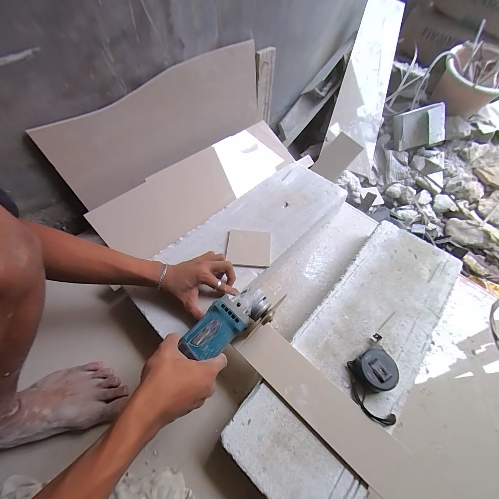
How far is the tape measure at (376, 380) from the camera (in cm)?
39.6
